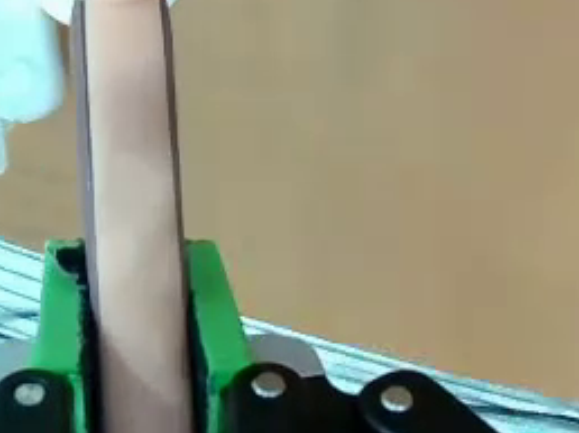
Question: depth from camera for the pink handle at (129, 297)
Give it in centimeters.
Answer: 13.4 cm

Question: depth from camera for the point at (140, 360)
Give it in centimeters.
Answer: 13.2 cm

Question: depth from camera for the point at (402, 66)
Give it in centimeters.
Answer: 38.3 cm

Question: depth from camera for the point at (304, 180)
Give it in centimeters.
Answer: 44.3 cm

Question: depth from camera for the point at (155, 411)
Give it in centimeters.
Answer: 13.0 cm

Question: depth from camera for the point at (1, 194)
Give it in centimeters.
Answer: 53.1 cm

